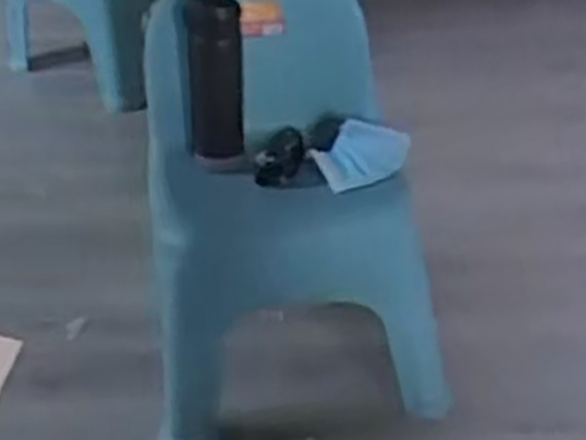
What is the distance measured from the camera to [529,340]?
1.78m

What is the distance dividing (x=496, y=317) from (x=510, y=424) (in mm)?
242

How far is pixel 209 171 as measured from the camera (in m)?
1.61

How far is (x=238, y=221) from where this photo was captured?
1.50m

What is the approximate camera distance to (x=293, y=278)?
1567 millimetres

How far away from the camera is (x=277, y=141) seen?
171.1cm

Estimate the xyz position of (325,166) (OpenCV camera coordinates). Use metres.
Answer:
(0.047, -0.075, 1.593)

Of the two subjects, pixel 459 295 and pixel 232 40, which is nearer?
pixel 232 40

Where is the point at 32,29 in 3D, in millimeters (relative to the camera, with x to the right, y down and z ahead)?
(-638, -467, 2776)

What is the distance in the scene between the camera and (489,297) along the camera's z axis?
1830 mm

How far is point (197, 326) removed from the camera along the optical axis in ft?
5.04

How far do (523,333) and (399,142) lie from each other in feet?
1.35

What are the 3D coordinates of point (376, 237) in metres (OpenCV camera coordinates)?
(0.118, 0.024, 1.596)

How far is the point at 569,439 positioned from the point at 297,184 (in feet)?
1.75

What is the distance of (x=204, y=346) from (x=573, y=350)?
0.61m

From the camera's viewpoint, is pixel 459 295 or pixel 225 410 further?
pixel 459 295

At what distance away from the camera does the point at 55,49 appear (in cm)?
280.1

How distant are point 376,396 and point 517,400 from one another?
0.698 ft

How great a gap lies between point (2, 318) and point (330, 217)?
787mm

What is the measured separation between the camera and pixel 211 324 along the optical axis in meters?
1.55

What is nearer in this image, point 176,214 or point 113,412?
point 176,214
